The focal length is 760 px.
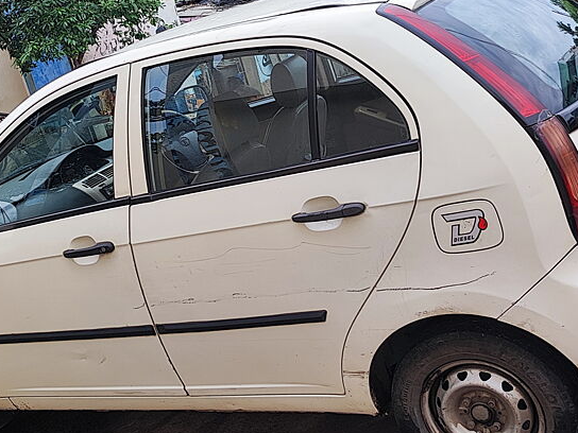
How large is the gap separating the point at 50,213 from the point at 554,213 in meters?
1.97

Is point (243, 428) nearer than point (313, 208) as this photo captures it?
No

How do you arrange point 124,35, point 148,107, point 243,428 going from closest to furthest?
1. point 148,107
2. point 243,428
3. point 124,35

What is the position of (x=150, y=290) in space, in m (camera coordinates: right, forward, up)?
(-0.52, 2.90, -0.28)

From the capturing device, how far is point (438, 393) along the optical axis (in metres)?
2.66

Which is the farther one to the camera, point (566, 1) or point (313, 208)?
point (566, 1)

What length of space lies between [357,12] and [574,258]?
1070 mm

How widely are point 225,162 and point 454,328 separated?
3.31 feet

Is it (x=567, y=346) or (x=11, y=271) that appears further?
(x=11, y=271)

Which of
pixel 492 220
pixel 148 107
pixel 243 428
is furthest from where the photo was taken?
pixel 243 428

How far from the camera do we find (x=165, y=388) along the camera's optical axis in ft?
10.1

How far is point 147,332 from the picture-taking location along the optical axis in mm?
2984

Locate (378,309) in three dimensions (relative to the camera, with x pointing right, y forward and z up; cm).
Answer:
(30, 254, -31)

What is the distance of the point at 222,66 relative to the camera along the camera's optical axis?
2831 millimetres

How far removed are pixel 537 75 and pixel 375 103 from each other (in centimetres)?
53

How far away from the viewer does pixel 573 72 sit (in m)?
2.57

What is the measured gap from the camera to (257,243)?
2647mm

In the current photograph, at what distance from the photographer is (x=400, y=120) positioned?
2424 millimetres

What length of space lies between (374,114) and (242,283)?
2.52 ft

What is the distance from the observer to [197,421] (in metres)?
3.74

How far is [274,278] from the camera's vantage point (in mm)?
2670

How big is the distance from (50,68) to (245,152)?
813 centimetres

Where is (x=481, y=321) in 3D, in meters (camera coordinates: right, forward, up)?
(0.63, 2.47, -0.34)
